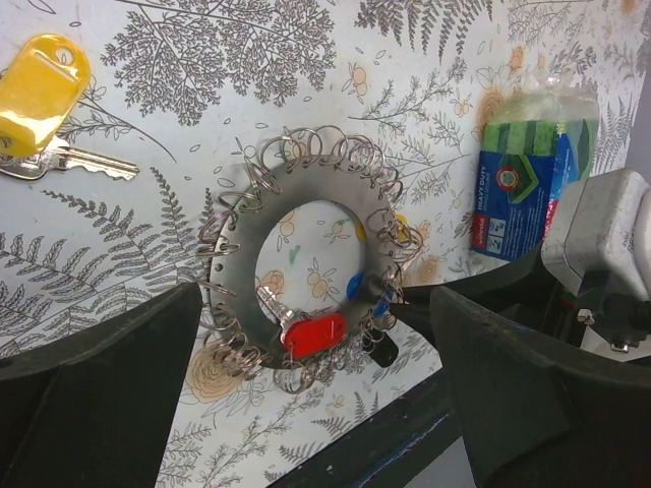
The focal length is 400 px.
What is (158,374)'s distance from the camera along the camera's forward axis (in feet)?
0.365

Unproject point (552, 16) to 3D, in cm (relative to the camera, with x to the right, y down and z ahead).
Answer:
(21.1, -20.7, 35.3)

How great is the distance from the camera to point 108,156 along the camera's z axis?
0.169 meters

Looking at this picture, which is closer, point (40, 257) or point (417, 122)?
point (40, 257)

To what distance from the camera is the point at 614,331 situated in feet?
0.457

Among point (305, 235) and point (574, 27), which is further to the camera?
point (574, 27)

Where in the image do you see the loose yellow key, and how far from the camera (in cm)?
(38, 89), 14.6 cm

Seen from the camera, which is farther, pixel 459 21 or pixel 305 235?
pixel 459 21

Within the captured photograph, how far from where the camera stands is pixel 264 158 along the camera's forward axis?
0.215m

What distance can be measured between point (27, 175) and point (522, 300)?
23.2 cm

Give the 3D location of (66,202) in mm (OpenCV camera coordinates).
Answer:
(-104, -19, 164)

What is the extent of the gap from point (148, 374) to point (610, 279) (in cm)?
14.2

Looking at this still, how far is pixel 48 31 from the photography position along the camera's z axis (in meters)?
0.146

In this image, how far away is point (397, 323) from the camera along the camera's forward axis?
1.083 feet

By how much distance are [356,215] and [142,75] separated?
149 mm

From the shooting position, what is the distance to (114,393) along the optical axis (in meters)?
0.088

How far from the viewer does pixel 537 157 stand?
0.299m

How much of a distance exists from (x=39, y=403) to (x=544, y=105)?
34.3cm
